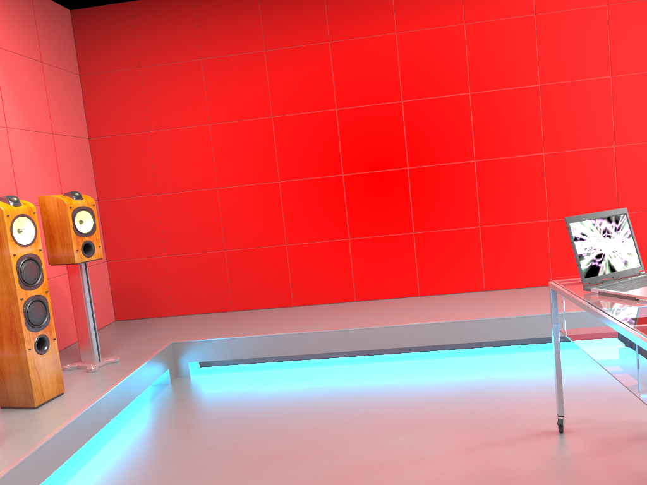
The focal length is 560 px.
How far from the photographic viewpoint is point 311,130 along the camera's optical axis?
4.30 m

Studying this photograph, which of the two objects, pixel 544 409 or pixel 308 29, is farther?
pixel 308 29

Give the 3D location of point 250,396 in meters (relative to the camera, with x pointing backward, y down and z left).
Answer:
(-3.30, 0.91, 0.43)

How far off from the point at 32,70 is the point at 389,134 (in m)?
2.55

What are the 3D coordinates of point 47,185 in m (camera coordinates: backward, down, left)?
(-3.87, -0.39, 1.91)

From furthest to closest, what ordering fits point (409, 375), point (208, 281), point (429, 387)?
point (208, 281), point (409, 375), point (429, 387)

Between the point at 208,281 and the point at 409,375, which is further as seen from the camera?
the point at 208,281

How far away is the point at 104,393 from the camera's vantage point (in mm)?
2875

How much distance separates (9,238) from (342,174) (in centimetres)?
238

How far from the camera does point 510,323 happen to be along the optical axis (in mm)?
3525

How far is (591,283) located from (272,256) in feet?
8.94

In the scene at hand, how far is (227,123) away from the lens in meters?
4.36

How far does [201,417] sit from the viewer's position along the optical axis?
308 cm

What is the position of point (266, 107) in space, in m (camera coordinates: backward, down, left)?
(-4.32, -1.04, 0.44)

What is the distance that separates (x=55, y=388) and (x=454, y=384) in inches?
84.1

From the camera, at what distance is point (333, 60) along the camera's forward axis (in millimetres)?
4228

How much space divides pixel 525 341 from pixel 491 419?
120 cm

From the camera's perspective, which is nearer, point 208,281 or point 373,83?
point 373,83

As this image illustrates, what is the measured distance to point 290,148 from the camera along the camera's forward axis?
4.33 meters

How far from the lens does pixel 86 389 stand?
9.74 ft

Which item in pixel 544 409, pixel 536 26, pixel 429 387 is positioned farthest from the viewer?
pixel 536 26

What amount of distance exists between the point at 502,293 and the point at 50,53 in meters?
3.74

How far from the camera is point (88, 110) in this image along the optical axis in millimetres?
4463
